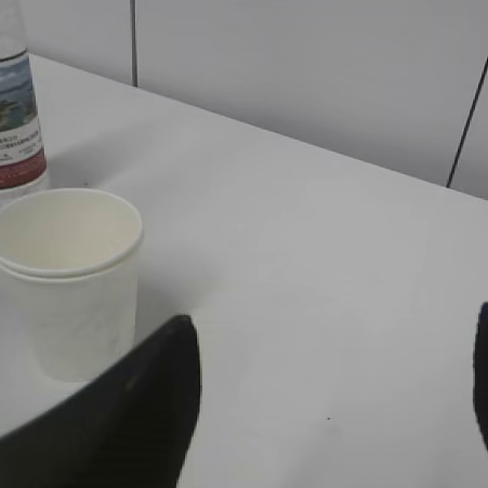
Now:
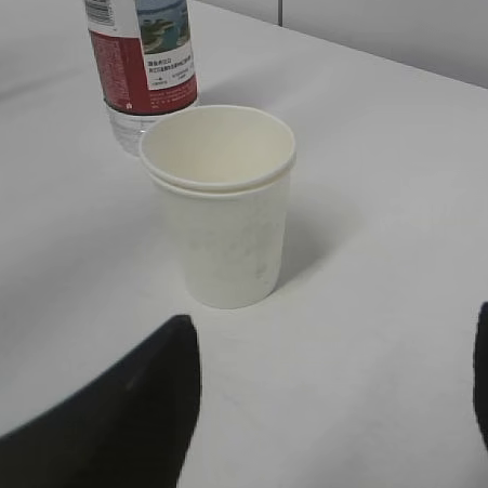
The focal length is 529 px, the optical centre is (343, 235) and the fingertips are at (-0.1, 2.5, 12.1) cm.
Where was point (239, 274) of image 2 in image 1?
[93, 348]
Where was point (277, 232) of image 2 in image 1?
[129, 305]
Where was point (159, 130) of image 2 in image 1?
[8, 217]
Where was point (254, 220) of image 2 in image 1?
[106, 297]
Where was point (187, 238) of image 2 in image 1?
[39, 321]
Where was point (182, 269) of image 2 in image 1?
[34, 352]
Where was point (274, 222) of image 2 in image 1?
[125, 297]
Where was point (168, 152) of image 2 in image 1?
[17, 237]
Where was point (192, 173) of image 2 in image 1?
[41, 261]
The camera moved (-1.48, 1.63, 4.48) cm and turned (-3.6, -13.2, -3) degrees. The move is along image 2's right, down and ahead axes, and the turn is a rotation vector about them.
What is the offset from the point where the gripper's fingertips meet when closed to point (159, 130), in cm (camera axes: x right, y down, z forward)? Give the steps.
Same point in image 1: (8, 217)
Lens distortion: small
Corrected for the turn = (8, 217) rotated by (3.6, 13.2, 3) degrees = (160, 174)
Parallax in y = 174 - 130 = 44 px
Pixels from centre = 174 - 235 = -61 px
Depth = (focal length * move down - pixels from centre * move ahead) / parallax = (529 * 1.63 - (-61) * 4.48) / 44 = (862.27 - (-273.28)) / 44 = 1135.55 / 44 = 25.8 cm
Right of the camera = (x - centre x) * depth / focal length = (159 - 343) * 25.8 / 529 = -9.0 cm
Down from the camera = (y - centre y) * depth / focal length = (130 - 235) * 25.8 / 529 = -5.1 cm
Offset = (right, down, depth) - fingertips = (-9.0, -5.1, 25.8) - (-0.1, 2.5, 12.1) = (-8.9, -7.6, 13.7) cm
Between the fingers? no
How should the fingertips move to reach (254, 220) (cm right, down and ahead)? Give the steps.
Same point in image 1: (106, 297)
Lens distortion: small
Corrected for the turn = (106, 297) rotated by (3.6, 13.2, 3) degrees = (240, 252)
Parallax in y = 252 - 220 = 32 px
Pixels from centre = 252 - 235 = 17 px
Depth = (focal length * move down - pixels from centre * move ahead) / parallax = (529 * 1.63 - 17 * 4.48) / 32 = (862.27 - 76.16) / 32 = 786.11 / 32 = 24.6 cm
Right of the camera = (x - centre x) * depth / focal length = (254 - 343) * 24.6 / 529 = -4.1 cm
Down from the camera = (y - centre y) * depth / focal length = (220 - 235) * 24.6 / 529 = -0.7 cm
Offset = (right, down, depth) - fingertips = (-4.1, -0.7, 24.6) - (-0.1, 2.5, 12.1) = (-4.0, -3.2, 12.5) cm
Between the fingers? no
